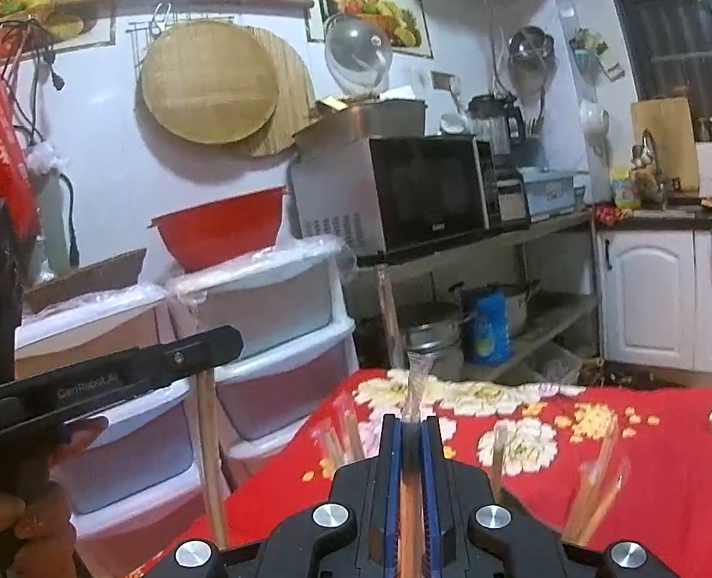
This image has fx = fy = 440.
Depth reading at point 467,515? 7 centimeters
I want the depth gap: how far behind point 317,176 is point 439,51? 50 centimeters
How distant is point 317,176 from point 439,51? 94 centimeters
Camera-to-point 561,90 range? 178 centimeters
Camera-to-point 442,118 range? 155 centimeters
